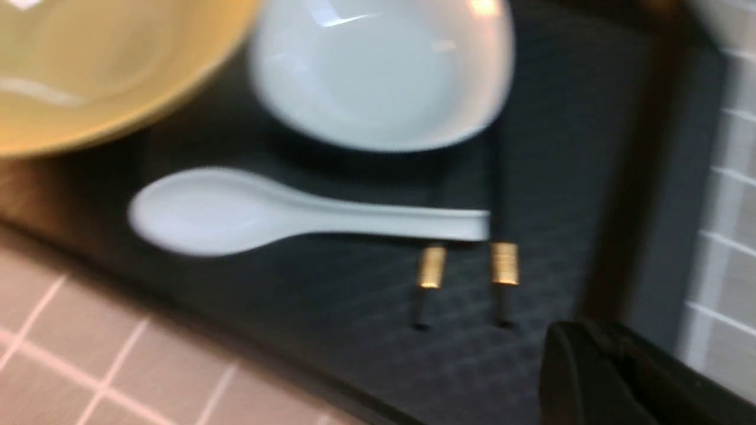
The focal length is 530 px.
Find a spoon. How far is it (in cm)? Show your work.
Position in the image: (266, 215)
Endpoints: (127, 211), (489, 211)
Apparent size = 489 - 127 = 362 px
Actual size ≈ 18.3 cm
Depth = focal length × actual size / apparent size = 530 × 18.3 / 362 = 26.8 cm
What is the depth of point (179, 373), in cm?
24.5
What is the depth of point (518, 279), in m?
0.257
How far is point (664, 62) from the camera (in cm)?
29.5
